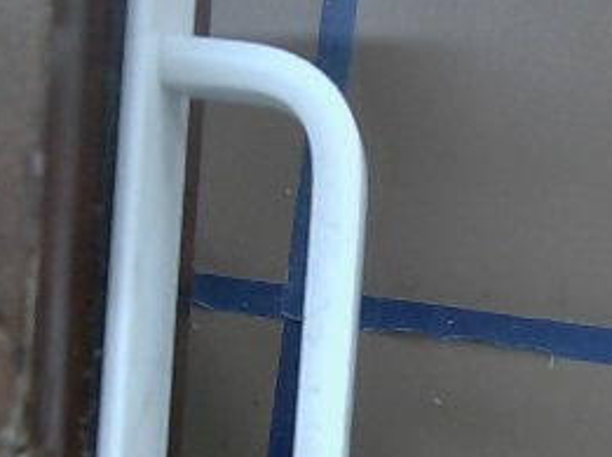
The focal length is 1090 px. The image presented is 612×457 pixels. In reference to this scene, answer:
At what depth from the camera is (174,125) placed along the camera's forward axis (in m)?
0.166

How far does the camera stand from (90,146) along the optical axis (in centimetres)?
14.6

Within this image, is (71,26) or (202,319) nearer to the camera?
(71,26)

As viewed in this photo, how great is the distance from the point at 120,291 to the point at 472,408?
164 millimetres

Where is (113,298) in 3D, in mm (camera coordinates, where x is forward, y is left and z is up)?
(152, 26, -10)

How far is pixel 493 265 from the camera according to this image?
29.7 cm

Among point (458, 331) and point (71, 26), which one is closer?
point (71, 26)

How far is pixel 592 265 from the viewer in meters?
0.291

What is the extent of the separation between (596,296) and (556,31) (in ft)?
0.241

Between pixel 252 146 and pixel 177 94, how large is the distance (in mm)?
150

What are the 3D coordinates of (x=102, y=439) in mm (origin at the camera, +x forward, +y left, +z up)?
(152, 28, -29)

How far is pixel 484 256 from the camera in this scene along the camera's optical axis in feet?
0.978

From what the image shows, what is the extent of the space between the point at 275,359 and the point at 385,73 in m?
0.086

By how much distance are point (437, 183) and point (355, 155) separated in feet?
0.471

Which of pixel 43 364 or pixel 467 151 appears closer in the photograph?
pixel 43 364

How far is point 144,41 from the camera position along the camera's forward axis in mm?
155

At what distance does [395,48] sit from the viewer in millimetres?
309

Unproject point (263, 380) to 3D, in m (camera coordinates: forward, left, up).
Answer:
(0.309, 0.012, -0.043)

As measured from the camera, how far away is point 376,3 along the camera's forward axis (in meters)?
0.312

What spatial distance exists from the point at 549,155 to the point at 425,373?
6.9 centimetres

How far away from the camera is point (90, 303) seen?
0.147 m
